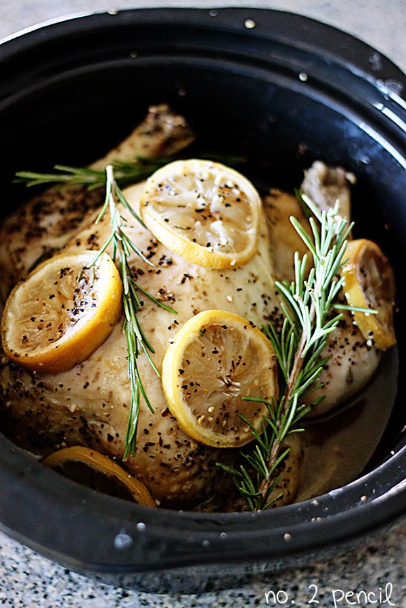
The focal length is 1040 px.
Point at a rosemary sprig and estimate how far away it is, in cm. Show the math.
Pixel: (295, 351)
Endpoints: (254, 508), (335, 211)
Apparent span = √((335 − 254)² + (508 − 211)²) = 308 px
True span ≈ 13.4 cm
Depth = focal length × true span ÷ apparent span = 1040 × 13.4 ÷ 308 = 45.2 cm
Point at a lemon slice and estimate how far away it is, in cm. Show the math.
Pixel: (218, 377)
Endpoints: (218, 310), (220, 446)
Apparent span = √((220 − 218)² + (446 − 310)²) = 136 px
True span ≈ 5.7 cm
Depth = focal length × true span ÷ apparent span = 1040 × 5.7 ÷ 136 = 43.6 cm
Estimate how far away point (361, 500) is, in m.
0.390
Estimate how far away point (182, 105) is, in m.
0.549
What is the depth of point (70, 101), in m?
0.525
